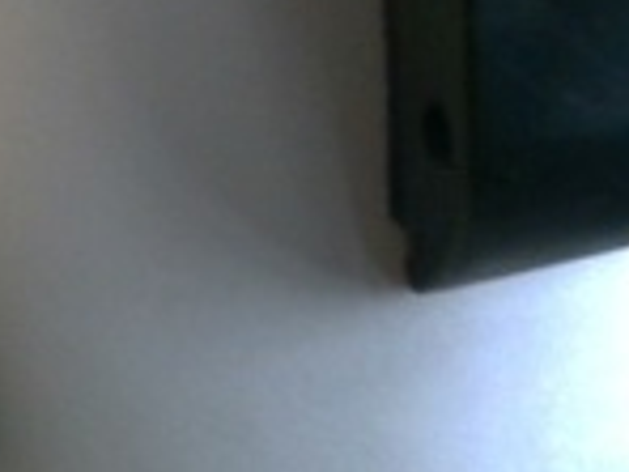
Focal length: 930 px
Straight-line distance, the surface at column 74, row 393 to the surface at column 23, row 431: 7 millimeters.
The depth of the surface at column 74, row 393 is 62 millimeters.
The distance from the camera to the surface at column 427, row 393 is 61 millimeters.
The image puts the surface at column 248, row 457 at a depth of 61 millimeters.
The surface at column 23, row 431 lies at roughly 66 millimeters from the camera.
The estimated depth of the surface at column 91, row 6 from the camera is 53 millimeters.
